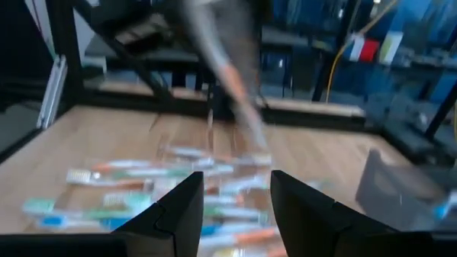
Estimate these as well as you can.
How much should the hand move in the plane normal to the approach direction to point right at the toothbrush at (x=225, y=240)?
Left: 0.0 inches / down: 6.3 inches.
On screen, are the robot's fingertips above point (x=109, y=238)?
Yes.
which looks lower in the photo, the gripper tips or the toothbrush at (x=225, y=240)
The toothbrush at (x=225, y=240).
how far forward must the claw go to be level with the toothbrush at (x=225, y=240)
5.2 inches.
